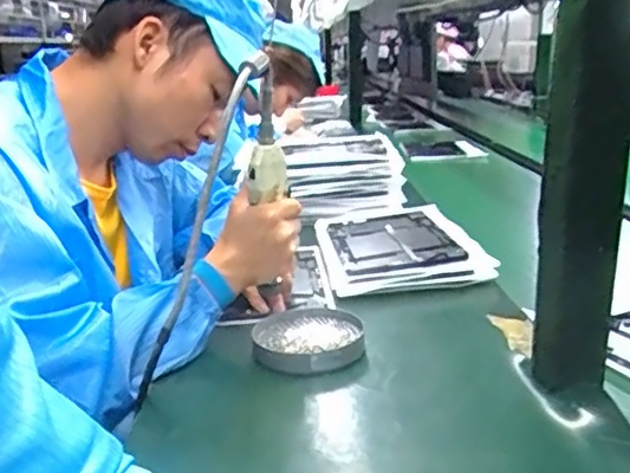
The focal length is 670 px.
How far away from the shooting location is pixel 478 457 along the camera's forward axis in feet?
1.64

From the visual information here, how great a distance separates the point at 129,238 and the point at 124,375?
0.25 meters

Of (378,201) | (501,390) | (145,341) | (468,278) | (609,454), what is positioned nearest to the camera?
(609,454)

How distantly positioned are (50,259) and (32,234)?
1.12 inches

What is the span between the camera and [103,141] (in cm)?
81.1

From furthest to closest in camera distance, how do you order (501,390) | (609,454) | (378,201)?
(378,201) → (501,390) → (609,454)

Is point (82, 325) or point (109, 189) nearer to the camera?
point (82, 325)

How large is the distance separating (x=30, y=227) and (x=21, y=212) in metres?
0.02

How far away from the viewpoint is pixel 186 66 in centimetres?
75.8

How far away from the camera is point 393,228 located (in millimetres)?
1008

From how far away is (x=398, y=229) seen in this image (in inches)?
39.35

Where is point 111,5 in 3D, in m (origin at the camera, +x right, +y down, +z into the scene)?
(-0.236, -0.268, 0.769)

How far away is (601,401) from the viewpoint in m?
0.54

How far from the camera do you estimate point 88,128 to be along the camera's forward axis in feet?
2.58

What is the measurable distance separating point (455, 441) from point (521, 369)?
128 mm

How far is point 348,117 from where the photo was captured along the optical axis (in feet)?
9.10

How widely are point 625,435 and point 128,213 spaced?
1.983ft

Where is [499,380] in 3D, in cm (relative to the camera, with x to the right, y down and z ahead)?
(16.4, 12.8, 59.9)

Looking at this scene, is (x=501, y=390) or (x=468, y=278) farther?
(x=468, y=278)

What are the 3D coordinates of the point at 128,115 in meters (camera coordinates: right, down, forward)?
(-0.213, -0.138, 0.758)

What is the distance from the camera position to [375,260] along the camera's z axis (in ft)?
2.91

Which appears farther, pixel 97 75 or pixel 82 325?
pixel 97 75

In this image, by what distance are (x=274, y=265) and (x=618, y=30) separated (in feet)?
1.31
